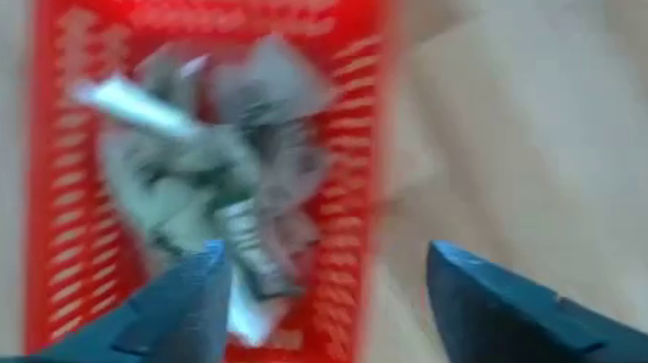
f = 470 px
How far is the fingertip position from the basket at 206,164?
8.4 cm
